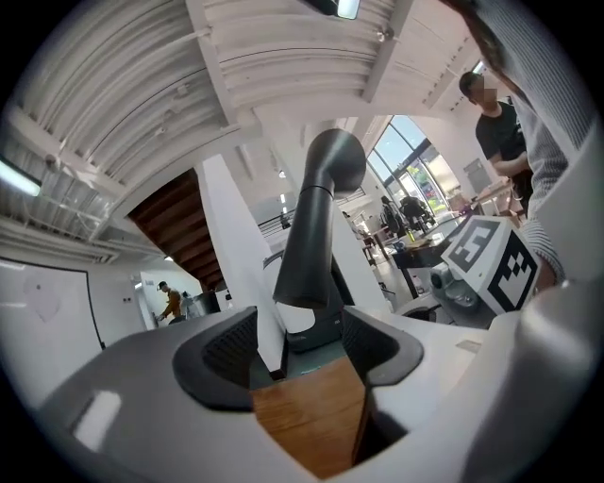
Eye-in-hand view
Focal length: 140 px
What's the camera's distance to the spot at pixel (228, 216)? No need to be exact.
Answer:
67in.
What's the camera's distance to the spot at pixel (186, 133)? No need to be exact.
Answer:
45in.
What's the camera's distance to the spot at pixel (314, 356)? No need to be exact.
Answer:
44in.
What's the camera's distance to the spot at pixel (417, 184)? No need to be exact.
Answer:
191in.
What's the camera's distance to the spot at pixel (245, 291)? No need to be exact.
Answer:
48in.
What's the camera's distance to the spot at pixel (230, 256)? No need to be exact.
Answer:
49in.
